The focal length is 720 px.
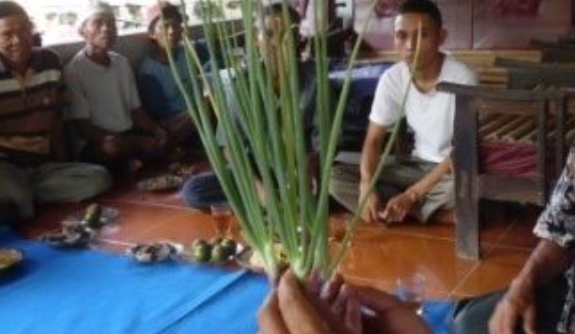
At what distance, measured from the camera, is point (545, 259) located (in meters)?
1.77

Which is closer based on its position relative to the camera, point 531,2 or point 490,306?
point 490,306

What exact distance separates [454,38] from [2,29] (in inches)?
132

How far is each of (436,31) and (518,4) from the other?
2.83m

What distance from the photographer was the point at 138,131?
4.61 meters

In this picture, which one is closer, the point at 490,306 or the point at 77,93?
the point at 490,306

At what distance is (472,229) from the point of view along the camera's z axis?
2805mm

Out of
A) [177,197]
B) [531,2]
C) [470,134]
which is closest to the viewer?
[470,134]

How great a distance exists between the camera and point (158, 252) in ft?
9.94

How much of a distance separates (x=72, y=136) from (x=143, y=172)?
464 millimetres

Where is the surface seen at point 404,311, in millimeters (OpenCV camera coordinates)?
(167, 205, 1017)

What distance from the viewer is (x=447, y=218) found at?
325 centimetres

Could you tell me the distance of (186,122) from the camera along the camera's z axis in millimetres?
4717

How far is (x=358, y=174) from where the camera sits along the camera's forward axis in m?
3.40

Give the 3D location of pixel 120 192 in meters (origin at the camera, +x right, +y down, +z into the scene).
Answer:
(-0.94, 0.14, 4.17)

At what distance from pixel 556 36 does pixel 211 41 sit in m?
4.83

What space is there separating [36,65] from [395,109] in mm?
2018

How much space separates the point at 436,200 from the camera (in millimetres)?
3190

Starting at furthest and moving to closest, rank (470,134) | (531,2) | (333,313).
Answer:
(531,2) > (470,134) > (333,313)

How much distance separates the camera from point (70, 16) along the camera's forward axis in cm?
710

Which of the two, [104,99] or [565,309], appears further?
[104,99]

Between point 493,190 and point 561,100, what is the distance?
481 millimetres

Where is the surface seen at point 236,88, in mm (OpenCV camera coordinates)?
(-63, -100, 925)
